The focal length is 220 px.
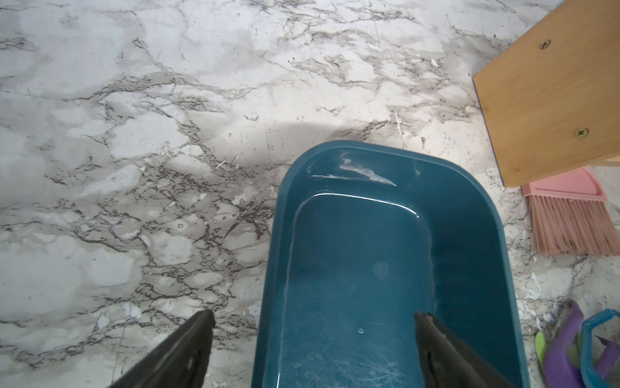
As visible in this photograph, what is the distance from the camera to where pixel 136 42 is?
22.1cm

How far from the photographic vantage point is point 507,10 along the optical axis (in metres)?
0.365

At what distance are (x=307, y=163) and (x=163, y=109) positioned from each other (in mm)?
156

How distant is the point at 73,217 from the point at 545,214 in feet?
1.479

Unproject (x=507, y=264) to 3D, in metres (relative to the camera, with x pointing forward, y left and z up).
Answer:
(0.146, -0.133, -0.044)

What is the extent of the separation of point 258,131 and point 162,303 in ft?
0.508

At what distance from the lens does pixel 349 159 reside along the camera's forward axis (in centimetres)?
16.2

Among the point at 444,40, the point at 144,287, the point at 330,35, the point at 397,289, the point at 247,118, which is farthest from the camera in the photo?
the point at 444,40

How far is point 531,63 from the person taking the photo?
0.778ft

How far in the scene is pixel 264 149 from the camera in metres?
0.214

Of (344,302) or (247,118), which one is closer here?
(344,302)

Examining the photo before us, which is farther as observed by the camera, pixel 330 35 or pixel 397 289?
pixel 330 35

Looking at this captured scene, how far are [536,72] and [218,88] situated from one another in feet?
1.085

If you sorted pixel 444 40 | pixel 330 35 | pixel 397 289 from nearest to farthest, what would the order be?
pixel 397 289, pixel 330 35, pixel 444 40

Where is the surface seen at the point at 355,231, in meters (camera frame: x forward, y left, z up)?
(0.201, -0.042, -0.032)

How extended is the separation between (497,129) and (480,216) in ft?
0.561

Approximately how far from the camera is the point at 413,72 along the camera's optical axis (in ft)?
0.923

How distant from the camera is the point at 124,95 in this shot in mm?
203

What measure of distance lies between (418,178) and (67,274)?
26.8cm

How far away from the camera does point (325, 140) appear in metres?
0.229

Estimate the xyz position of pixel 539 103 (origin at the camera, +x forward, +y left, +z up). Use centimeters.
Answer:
(22.9, -23.9, 8.8)

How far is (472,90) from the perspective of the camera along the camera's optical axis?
0.294 meters

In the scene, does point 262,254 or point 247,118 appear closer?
point 262,254
